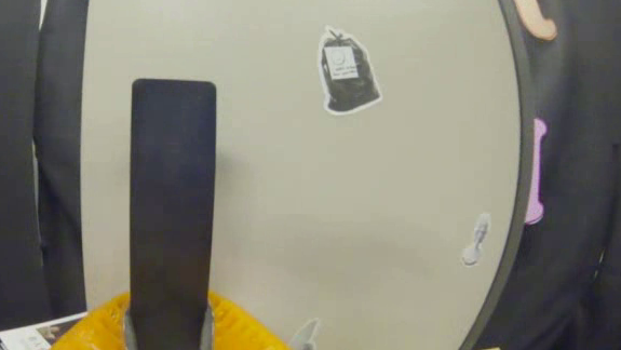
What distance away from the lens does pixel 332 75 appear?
0.191m

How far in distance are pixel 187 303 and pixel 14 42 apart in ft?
2.766

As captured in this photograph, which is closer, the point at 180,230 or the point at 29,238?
the point at 180,230

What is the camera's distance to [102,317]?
0.343ft

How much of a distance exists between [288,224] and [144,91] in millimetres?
112

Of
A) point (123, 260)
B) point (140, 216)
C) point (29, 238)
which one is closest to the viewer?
point (140, 216)

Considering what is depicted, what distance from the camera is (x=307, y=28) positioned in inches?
7.40

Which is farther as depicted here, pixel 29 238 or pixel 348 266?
pixel 29 238

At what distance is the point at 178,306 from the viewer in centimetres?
12.1

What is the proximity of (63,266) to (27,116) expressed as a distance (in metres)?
0.462

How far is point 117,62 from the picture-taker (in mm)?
167

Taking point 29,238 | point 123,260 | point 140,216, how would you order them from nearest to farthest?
point 140,216 → point 123,260 → point 29,238

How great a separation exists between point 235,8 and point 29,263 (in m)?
0.872

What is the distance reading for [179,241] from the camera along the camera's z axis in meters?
0.118

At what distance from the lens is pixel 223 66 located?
0.591 feet

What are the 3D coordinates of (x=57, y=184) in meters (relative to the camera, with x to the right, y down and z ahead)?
(-0.600, 0.032, 0.670)

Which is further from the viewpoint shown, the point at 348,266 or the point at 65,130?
the point at 65,130

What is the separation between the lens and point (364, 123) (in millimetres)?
194

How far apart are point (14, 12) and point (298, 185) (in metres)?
0.868

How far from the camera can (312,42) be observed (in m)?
0.189

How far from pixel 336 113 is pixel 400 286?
0.119 meters

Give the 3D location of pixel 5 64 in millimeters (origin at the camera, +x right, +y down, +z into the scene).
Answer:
(-665, -301, 520)

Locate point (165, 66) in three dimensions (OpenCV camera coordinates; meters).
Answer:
(-0.077, -0.070, 0.172)
